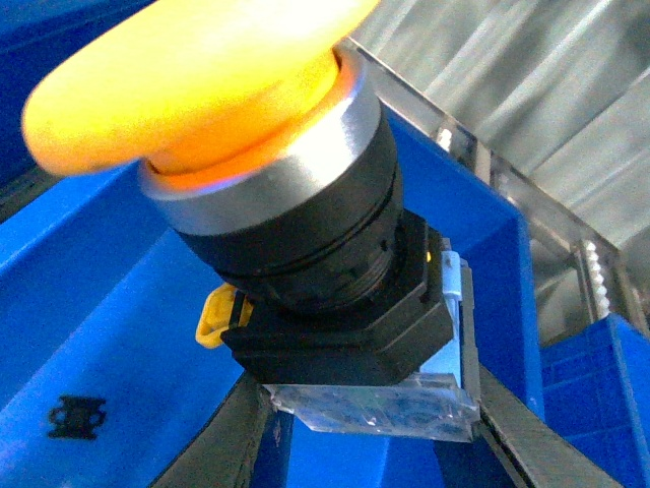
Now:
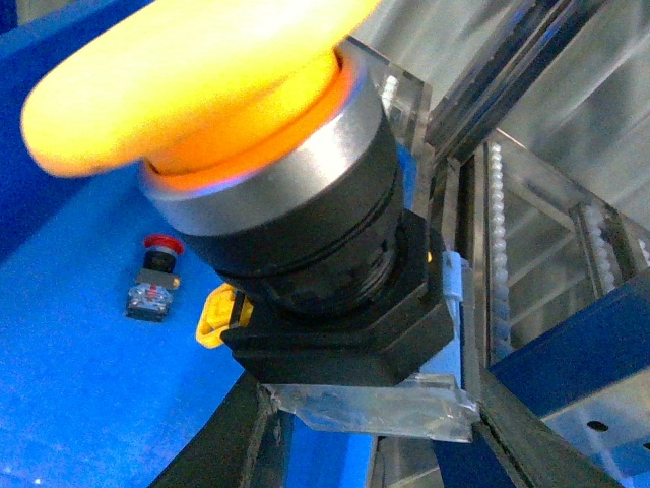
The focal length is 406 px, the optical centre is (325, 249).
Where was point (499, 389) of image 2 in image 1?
on the gripper
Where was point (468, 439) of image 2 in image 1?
on the gripper
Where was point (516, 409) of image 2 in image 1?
on the gripper
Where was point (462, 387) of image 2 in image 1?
on the gripper
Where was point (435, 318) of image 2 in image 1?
on the gripper
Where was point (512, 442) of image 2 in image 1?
on the gripper
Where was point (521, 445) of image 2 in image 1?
on the gripper
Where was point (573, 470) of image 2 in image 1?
on the gripper
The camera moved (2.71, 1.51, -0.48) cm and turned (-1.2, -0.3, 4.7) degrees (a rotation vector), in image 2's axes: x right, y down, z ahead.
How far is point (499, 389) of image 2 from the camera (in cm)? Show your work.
Same point in image 1: it moves with the camera, so can't triangulate
Estimated depth ≈ 7.5 cm
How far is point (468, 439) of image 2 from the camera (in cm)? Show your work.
Same point in image 1: it moves with the camera, so can't triangulate
Estimated depth ≈ 7.3 cm
